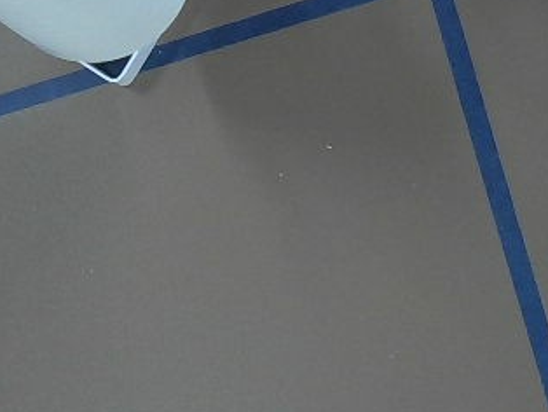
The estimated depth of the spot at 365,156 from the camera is thirty-seven centimetres.
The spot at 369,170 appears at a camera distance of thirty-seven centimetres.
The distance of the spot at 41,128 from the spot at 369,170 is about sixteen centimetres.
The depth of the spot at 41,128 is thirty-nine centimetres.
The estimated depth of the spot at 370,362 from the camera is thirty-seven centimetres.
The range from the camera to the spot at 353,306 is thirty-seven centimetres.
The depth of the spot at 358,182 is thirty-seven centimetres.
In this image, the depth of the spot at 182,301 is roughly thirty-nine centimetres.
